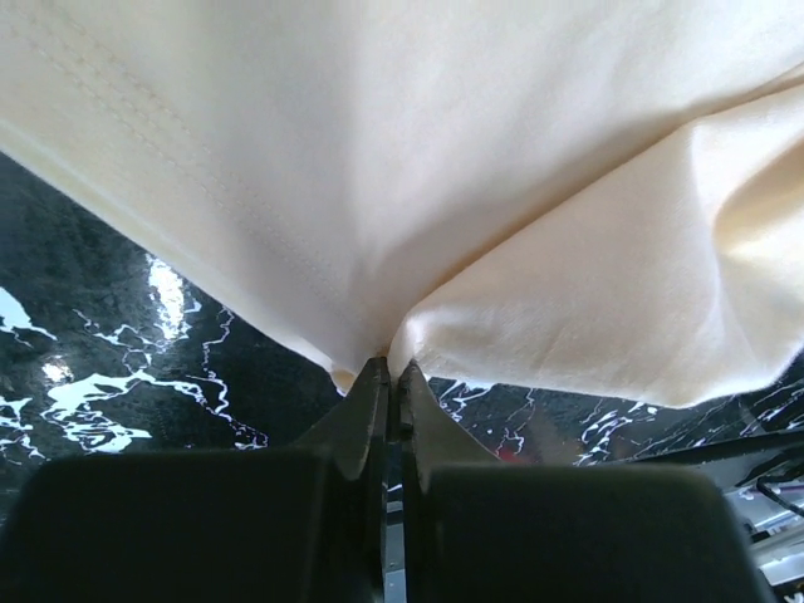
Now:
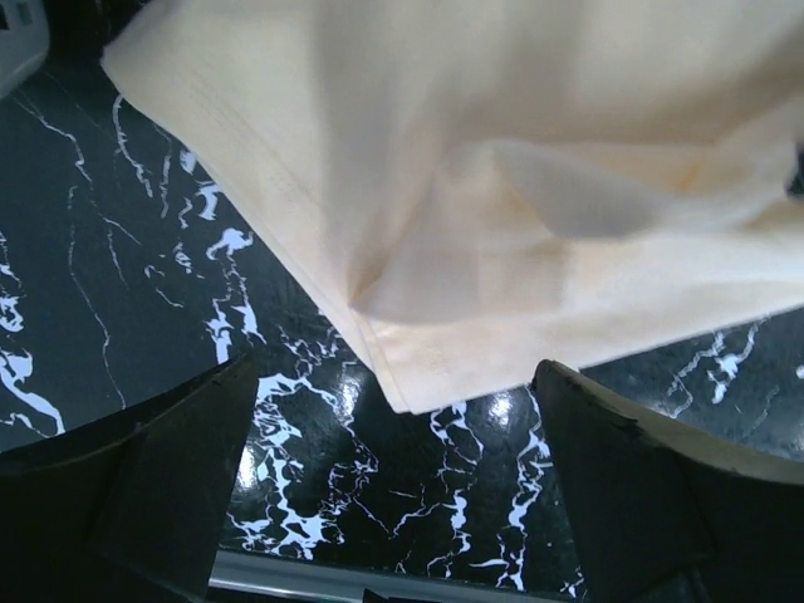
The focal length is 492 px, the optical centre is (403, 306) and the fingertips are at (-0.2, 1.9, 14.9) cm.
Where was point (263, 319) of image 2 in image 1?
[39, 306]
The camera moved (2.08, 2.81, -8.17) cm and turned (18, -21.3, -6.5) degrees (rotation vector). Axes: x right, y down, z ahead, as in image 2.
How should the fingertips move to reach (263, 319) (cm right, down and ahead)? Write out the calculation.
Same point in image 1: (39, 306)
Lens distortion: small
With the camera's turn undone = (39, 306) rotated by (-18, 21.3, 6.5) degrees = (256, 426)
Shift in y = 426 − 319 = 107 px
Pixels from centre = 426 − 306 = 120 px
Depth = (focal length × move down − pixels from centre × move ahead) / shift = (492 × 2.81 − 120 × (-8.17)) / 107 = (1382.52 − (-980.4)) / 107 = 2362.92 / 107 = 22.1 cm
Right of the camera = (x − centre x) × depth / focal length = (263 − 403) × 22.1 / 492 = -6.3 cm
Down from the camera = (y − centre y) × depth / focal length = (319 − 306) × 22.1 / 492 = 0.6 cm
From the fingertips = (right, down, depth) − fingertips = (-6.3, 0.6, 22.1) − (-0.2, 1.9, 14.9) = (-6.1, -1.3, 7.2) cm
Would the fingertips close on that exact spot? no
